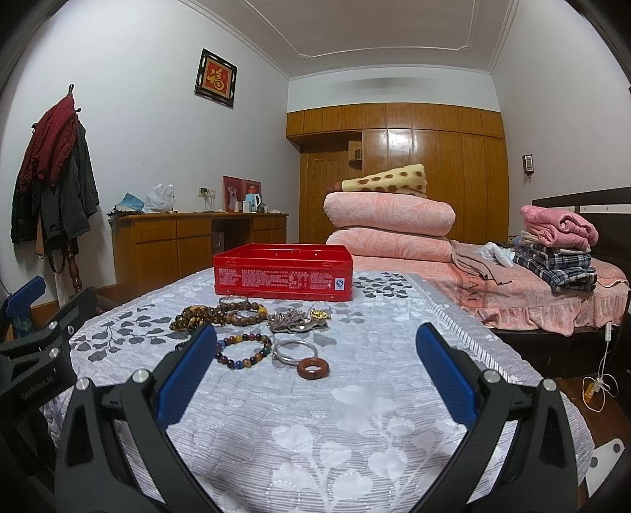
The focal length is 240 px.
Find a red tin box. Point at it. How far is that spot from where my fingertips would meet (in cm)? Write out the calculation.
Where the fingertips would meet: pixel (318, 325), depth ~ 12.9 cm
Red tin box: pixel (283, 271), depth ~ 38.9 cm
Forward = object depth - fingertip depth = 38.9 - 12.9 = 26.0 cm
Right of the fingertips ~ -5.5 cm
Down from the fingertips ~ -1.6 cm
Distance = sqrt(forward**2 + right**2 + down**2) = sqrt(26.0**2 + (-5.5)**2 + (-1.6)**2) = 26.6 cm
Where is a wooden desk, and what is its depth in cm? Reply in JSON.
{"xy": [189, 241], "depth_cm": 172.5}
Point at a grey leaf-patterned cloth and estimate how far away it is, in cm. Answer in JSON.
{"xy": [355, 414], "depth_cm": 14.5}
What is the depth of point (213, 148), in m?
2.35
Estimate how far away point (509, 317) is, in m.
0.70
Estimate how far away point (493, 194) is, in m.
2.72
